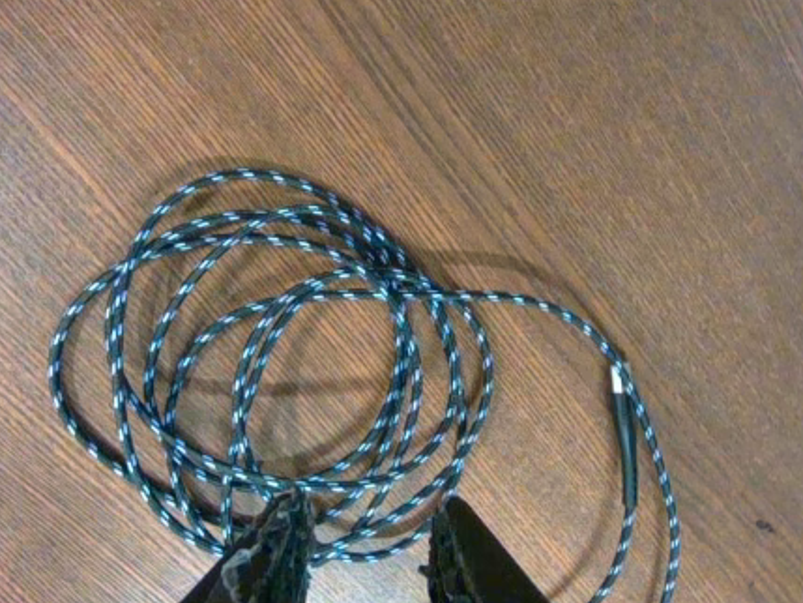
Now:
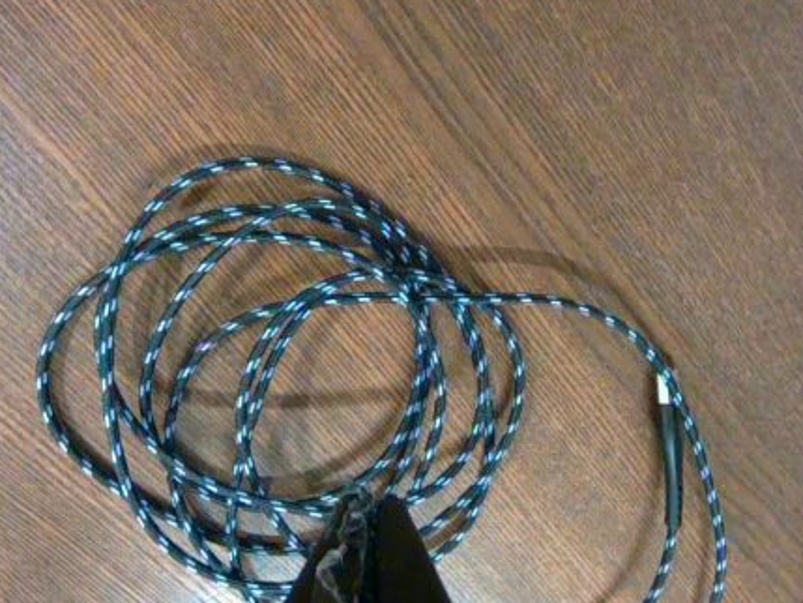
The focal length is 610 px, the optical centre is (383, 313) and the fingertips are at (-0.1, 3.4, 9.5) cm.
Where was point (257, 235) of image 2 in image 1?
[253, 236]
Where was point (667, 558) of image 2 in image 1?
[625, 538]
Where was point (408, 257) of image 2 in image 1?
[388, 258]
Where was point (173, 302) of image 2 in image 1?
[176, 296]
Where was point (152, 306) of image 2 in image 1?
[156, 301]
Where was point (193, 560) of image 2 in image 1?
[190, 538]
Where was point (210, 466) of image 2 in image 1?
[207, 449]
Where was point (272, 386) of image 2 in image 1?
[264, 375]
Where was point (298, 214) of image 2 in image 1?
[289, 218]
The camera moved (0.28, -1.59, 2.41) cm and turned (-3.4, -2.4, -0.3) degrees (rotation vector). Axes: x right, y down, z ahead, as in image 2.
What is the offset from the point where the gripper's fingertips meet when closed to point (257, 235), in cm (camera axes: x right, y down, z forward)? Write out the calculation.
Match in image 1: (253, 236)
Lens distortion: small
Without the rotation = (253, 236) rotated by (3.4, 2.4, 0.3) degrees = (279, 199)
Shift in y = 199 − 235 = -36 px
Pixels from centre = 199 − 313 = -114 px
Depth = (focal length × move down − pixels from centre × move ahead) / shift = (610 × (-1.59) − (-114) × 2.41) / (-36) = (-969.9 − (-274.74)) / (-36) = -695.16 / (-36) = 19.3 cm
Right of the camera = (x − centre x) × depth / focal length = (257 − 383) × 19.3 / 610 = -4.0 cm
Down from the camera = (y − centre y) × depth / focal length = (235 − 313) × 19.3 / 610 = -2.5 cm
Offset = (right, down, depth) − fingertips = (-4.0, -2.5, 19.3) − (-0.1, 3.4, 9.5) = (-3.9, -5.9, 9.8) cm
Between the fingers? no
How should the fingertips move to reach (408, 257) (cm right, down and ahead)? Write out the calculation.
Match in image 1: (388, 258)
Lens distortion: small
Without the rotation = (388, 258) rotated by (3.4, 2.4, 0.3) degrees = (414, 221)
Shift in y = 221 − 257 = -36 px
Pixels from centre = 221 − 313 = -92 px
Depth = (focal length × move down − pixels from centre × move ahead) / shift = (610 × (-1.59) − (-92) × 2.41) / (-36) = (-969.9 − (-221.72)) / (-36) = -748.18 / (-36) = 20.8 cm
Right of the camera = (x − centre x) × depth / focal length = (408 − 383) × 20.8 / 610 = 0.9 cm
Down from the camera = (y − centre y) × depth / focal length = (257 − 313) × 20.8 / 610 = -1.9 cm
Offset = (right, down, depth) − fingertips = (0.9, -1.9, 20.8) − (-0.1, 3.4, 9.5) = (1.0, -5.3, 11.3) cm
Between the fingers? no
